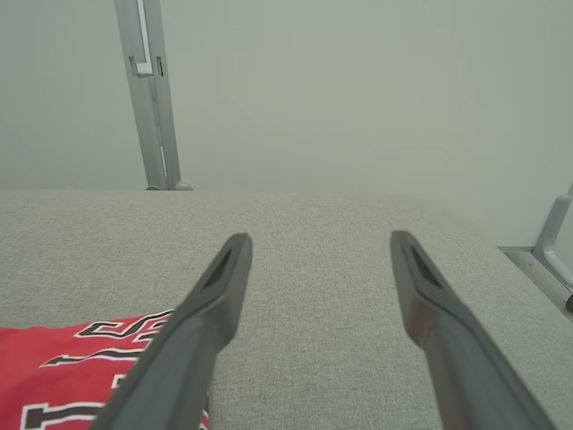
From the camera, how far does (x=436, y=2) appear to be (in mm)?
631

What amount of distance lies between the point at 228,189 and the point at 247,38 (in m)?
0.32

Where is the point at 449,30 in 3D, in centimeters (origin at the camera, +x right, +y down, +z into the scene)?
(31.6, -35.9, 65.3)

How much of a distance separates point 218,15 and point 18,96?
0.43 metres

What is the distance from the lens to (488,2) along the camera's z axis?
628mm

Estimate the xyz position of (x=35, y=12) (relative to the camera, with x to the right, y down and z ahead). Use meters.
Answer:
(-0.450, -0.364, 0.631)

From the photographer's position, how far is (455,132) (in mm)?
752

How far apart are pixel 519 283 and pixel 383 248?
141 millimetres

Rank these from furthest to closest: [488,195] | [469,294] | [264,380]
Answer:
[488,195] → [469,294] → [264,380]

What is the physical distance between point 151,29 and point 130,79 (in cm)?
10.2

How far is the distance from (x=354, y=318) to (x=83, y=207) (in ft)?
1.11

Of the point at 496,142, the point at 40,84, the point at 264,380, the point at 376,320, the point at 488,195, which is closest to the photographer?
the point at 264,380

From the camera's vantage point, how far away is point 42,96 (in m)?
0.70

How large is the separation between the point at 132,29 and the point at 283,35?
277mm

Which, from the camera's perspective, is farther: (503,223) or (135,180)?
(503,223)

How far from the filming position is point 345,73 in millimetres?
695

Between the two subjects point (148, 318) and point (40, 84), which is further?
point (40, 84)

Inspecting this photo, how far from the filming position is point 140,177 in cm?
79.2

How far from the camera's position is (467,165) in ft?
2.59

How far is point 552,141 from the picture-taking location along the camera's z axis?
75.8 centimetres

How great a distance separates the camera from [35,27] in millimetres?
642

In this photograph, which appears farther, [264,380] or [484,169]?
[484,169]

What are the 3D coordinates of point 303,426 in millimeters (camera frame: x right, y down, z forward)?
(10, 125, 205)
